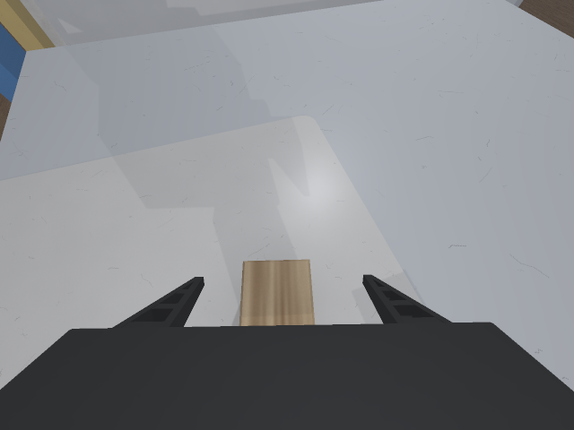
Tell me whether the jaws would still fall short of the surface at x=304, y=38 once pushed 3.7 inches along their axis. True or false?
True
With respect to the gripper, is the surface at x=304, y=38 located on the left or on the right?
That's right.
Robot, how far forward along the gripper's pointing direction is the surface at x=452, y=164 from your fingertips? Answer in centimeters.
Something like 9.3 centimeters.
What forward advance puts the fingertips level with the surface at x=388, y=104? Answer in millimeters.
Around 144 millimeters to go.
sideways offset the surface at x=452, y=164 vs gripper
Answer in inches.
For the surface at x=452, y=164: 5.4 inches right.
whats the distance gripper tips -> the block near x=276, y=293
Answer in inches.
approx 0.3 inches
